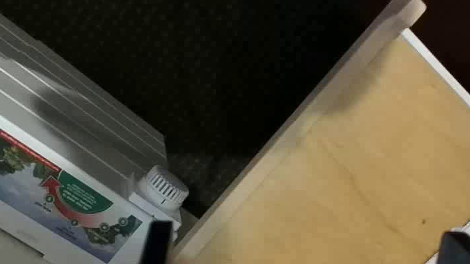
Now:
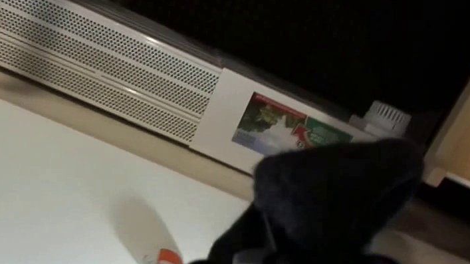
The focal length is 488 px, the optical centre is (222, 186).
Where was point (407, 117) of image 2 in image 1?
[184, 194]
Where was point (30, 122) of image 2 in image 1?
out of view
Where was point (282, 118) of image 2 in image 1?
[31, 166]
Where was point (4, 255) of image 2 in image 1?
out of view
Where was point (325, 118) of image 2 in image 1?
[83, 177]
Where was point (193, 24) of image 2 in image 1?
[36, 2]
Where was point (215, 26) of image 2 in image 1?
[61, 12]
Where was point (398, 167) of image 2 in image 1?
moved
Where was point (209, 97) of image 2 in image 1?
out of view
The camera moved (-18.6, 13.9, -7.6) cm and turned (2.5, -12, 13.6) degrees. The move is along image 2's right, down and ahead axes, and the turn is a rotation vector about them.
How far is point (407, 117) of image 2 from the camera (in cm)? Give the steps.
In image 1: (184, 194)
Lens distortion: small
Without the rotation = (184, 194) rotated by (-2.5, 12, -13.6) degrees = (291, 212)
Disparity in x = 291 - 407 = -116 px
Pixels from centre = 291 - 222 = 69 px
Depth = (focal length * move right - pixels from centre * move ahead) / disparity = (488 * (-18.6) - 69 * (-7.6)) / (-116) = (-9076.8 - (-524.4)) / (-116) = -8552.4 / (-116) = 73.7 cm
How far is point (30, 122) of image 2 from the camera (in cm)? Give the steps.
In image 1: out of view, so can't triangulate
Depth by eye: about 51.3 cm
